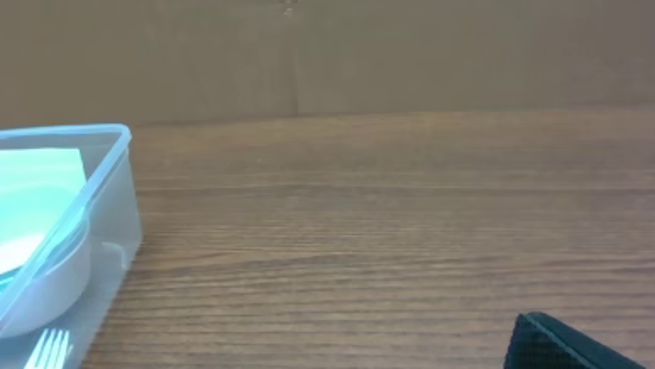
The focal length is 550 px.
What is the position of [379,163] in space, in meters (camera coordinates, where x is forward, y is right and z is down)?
(0.530, 0.047, -0.021)

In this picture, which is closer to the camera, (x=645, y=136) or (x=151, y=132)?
(x=645, y=136)

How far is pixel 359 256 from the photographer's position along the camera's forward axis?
414 mm

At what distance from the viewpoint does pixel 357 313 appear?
363 millimetres

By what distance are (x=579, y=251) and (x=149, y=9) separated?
1.526 ft

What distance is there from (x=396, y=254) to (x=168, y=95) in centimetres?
35.5

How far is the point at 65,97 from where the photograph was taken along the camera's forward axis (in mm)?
638

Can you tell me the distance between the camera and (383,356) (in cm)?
33.4

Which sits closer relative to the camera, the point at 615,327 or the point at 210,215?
the point at 615,327

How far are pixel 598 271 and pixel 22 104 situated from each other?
63.7 centimetres

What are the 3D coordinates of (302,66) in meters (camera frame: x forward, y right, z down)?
(0.600, -0.029, -0.129)

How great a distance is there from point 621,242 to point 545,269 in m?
0.061

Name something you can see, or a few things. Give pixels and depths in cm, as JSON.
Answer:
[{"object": "fork", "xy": [41, 359], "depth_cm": 30.9}, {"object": "bowls", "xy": [0, 256], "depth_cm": 39.7}, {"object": "container", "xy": [117, 207], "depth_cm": 37.7}]

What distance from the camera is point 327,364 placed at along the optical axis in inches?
12.94

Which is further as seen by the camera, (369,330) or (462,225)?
(462,225)

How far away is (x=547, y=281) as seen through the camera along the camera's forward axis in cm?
38.1

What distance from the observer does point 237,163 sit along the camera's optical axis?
550mm

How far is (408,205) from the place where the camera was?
467mm
